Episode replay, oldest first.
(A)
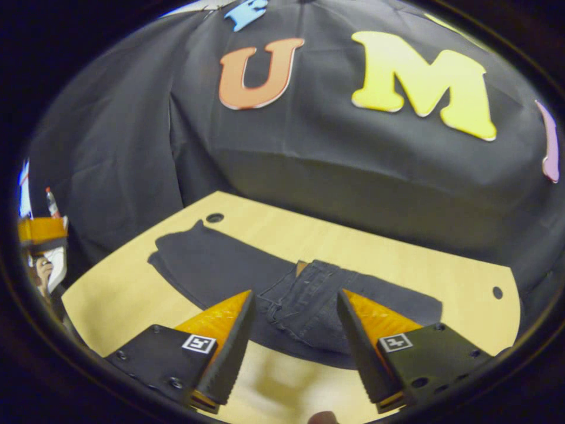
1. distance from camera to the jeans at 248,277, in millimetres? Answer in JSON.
{"estimate_mm": 313}
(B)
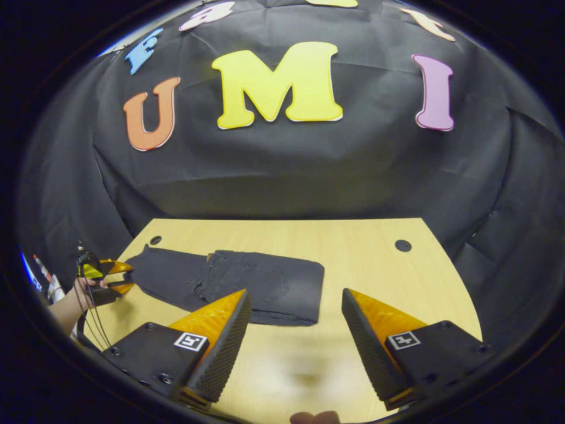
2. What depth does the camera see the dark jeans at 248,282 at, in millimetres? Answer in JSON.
{"estimate_mm": 375}
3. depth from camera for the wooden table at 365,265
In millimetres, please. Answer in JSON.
{"estimate_mm": 427}
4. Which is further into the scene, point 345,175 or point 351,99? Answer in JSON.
{"estimate": "point 345,175"}
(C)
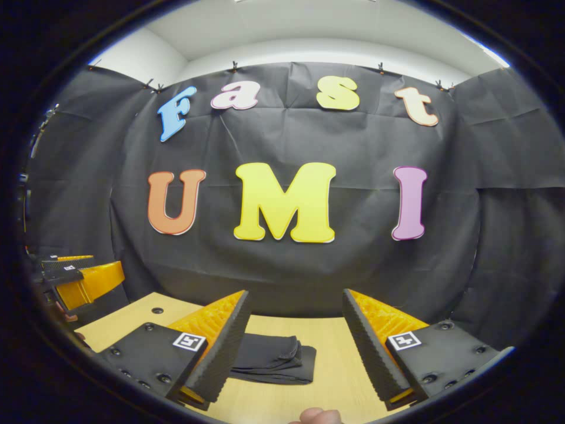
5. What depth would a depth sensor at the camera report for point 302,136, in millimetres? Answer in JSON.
{"estimate_mm": 633}
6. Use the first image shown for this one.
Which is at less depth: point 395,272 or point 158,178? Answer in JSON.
{"estimate": "point 395,272"}
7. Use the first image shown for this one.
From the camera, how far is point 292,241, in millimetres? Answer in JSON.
{"estimate_mm": 433}
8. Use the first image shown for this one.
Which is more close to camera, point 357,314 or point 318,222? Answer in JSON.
{"estimate": "point 357,314"}
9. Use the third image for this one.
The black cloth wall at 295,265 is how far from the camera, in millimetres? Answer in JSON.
{"estimate_mm": 598}
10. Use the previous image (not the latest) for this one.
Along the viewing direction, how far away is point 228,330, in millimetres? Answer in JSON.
{"estimate_mm": 83}
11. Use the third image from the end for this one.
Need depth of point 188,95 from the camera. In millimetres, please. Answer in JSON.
{"estimate_mm": 548}
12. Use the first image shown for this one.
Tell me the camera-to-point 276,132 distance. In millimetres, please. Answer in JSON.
{"estimate_mm": 474}
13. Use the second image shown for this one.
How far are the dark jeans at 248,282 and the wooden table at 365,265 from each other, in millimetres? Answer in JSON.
{"estimate_mm": 291}
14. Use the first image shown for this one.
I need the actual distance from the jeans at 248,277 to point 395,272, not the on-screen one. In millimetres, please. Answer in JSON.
{"estimate_mm": 304}
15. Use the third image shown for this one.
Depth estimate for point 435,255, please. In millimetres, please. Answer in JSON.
{"estimate_mm": 572}
